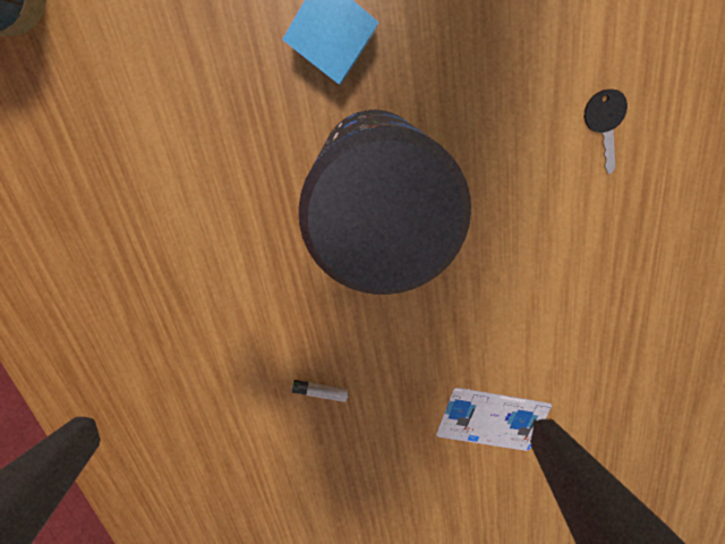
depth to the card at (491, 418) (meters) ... 0.355
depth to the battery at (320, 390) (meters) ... 0.329
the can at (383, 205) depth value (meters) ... 0.154
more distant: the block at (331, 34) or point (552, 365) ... point (552, 365)
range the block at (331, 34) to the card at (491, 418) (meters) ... 0.309
